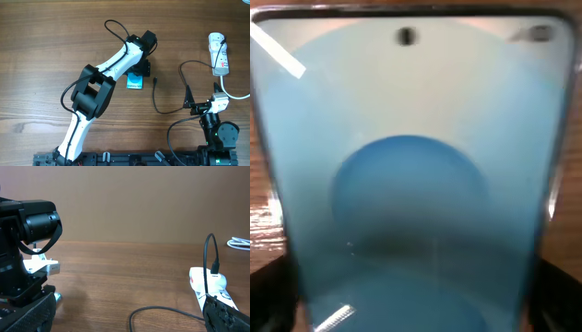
Prompt: The socket seen at x=209, y=279: still ahead of the fingertips after they advance 10 cm in the direction they face? True or false?
Response: true

Prompt: To point the jaws dead-on at the charger seen at x=170, y=309, how much should they move horizontally and vertically in the gripper's own frame?
Response: 8.3 cm right, then 18.2 cm down

Prompt: Is the socket seen at x=209, y=279 leftward or rightward of the gripper?
Response: right

